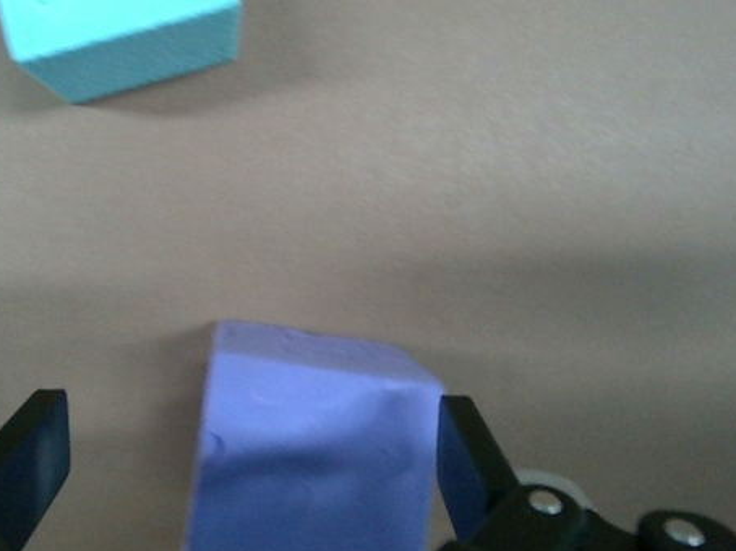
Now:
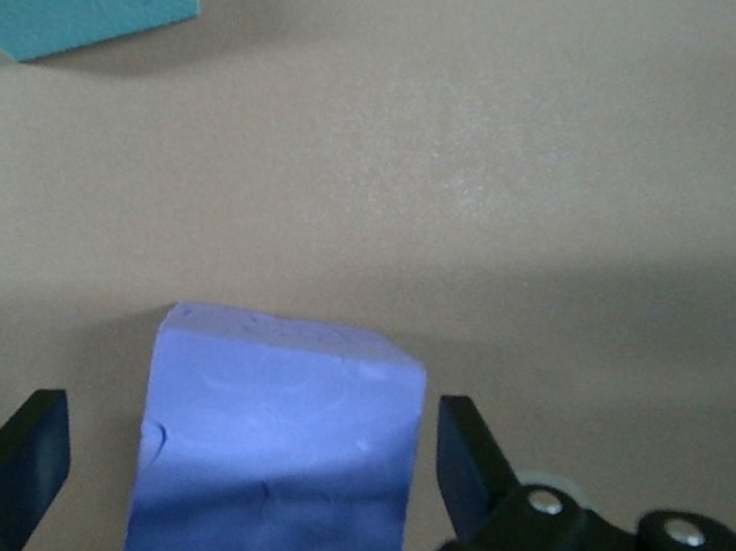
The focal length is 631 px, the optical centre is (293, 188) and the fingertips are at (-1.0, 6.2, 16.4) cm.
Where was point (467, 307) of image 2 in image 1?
[477, 322]
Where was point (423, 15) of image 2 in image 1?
[438, 56]
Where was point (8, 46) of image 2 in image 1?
[66, 92]
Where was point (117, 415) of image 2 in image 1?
[167, 423]
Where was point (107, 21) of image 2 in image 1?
[155, 70]
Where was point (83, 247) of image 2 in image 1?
[133, 270]
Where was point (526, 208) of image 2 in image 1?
[530, 231]
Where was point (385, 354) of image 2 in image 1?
[406, 370]
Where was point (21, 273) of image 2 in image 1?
[78, 294]
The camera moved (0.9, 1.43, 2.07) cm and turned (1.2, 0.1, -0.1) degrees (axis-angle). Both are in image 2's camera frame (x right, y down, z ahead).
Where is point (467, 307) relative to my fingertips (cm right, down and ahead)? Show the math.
Match in image 1: (477, 322)
Lens distortion: small
Corrected for the turn = (477, 322) rotated by (-1.2, -0.1, 0.1) degrees = (476, 336)
Disparity in y = 336 - 307 = 29 px
Pixels from centre = 336 - 188 = 148 px
Depth = (focal length * move down - pixels from centre * move ahead) / disparity = (631 * 1.43 - 148 * 2.07) / 29 = (902.33 - 306.36) / 29 = 595.97 / 29 = 20.6 cm
Right of the camera = (x - centre x) * depth / focal length = (467 - 293) * 20.6 / 631 = 5.7 cm
Down from the camera = (y - centre y) * depth / focal length = (307 - 188) * 20.6 / 631 = 3.9 cm
From the fingertips = (right, down, depth) - fingertips = (5.7, 3.9, 20.6) - (-1.0, 6.2, 16.4) = (6.7, -2.3, 4.2) cm
Would the fingertips close on that exact spot? no
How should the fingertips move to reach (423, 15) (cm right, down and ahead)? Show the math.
Match in image 1: (438, 56)
Lens distortion: small
Corrected for the turn = (438, 56) rotated by (-1.2, -0.1, 0.1) degrees = (436, 70)
Disparity in y = 70 - 15 = 55 px
Pixels from centre = 70 - 188 = -118 px
Depth = (focal length * move down - pixels from centre * move ahead) / disparity = (631 * 1.43 - (-118) * 2.07) / 55 = (902.33 - (-244.26)) / 55 = 1146.59 / 55 = 20.8 cm
Right of the camera = (x - centre x) * depth / focal length = (423 - 293) * 20.8 / 631 = 4.3 cm
Down from the camera = (y - centre y) * depth / focal length = (15 - 188) * 20.8 / 631 = -5.7 cm
From the fingertips = (right, down, depth) - fingertips = (4.3, -5.7, 20.8) - (-1.0, 6.2, 16.4) = (5.3, -11.9, 4.4) cm
Would the fingertips close on that exact spot? no
